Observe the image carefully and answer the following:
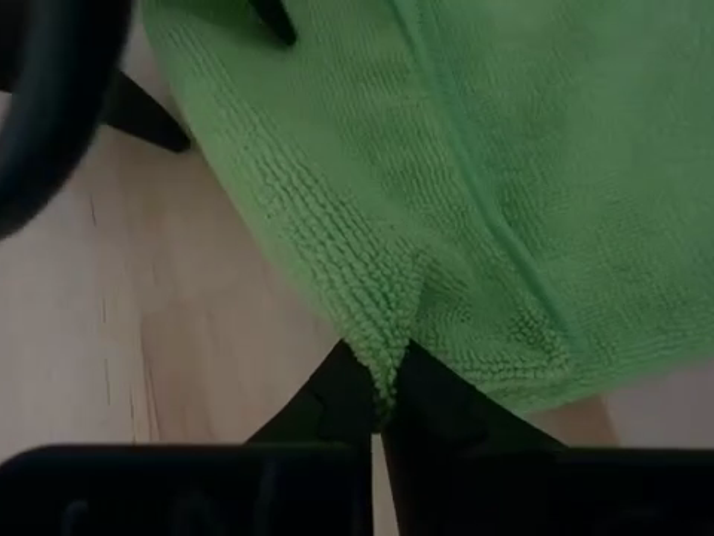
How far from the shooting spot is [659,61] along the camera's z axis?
15.1 cm

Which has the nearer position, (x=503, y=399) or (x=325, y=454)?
(x=325, y=454)

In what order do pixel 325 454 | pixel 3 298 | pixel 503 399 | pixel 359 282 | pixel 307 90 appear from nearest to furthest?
pixel 325 454, pixel 359 282, pixel 503 399, pixel 307 90, pixel 3 298

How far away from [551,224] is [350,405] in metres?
0.101

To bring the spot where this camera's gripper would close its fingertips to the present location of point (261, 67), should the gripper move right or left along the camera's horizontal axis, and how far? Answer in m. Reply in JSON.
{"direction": "left", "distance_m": 0.036}

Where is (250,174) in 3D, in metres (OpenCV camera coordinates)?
(-0.026, -0.023, 0.119)

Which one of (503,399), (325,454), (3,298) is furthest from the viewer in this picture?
(3,298)

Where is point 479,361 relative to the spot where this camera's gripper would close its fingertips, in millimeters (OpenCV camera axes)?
(27, 5, 18)

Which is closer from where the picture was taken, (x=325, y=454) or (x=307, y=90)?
(x=325, y=454)

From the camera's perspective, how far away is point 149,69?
0.192m

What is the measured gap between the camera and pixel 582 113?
0.496 feet

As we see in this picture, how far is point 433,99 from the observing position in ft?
0.518

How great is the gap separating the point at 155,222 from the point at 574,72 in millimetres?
152

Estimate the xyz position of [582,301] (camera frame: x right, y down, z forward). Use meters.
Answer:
(0.064, 0.010, 0.138)

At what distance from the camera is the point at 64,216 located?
186mm

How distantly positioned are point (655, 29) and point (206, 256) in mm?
164

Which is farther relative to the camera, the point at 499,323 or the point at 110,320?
the point at 110,320

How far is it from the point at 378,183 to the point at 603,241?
6.7 centimetres

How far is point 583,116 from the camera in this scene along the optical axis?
0.151 m

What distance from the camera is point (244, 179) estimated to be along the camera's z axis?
0.119m

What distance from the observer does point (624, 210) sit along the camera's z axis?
14.3 centimetres

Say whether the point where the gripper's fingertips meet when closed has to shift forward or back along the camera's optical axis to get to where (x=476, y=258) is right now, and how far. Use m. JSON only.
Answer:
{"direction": "forward", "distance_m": 0.030}

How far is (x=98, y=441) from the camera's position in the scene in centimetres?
16.2

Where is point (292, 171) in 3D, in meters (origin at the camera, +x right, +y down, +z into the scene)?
(-0.016, -0.023, 0.117)

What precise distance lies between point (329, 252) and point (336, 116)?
66 millimetres

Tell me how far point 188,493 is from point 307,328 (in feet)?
0.404

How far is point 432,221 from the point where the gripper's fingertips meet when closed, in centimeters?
5.0
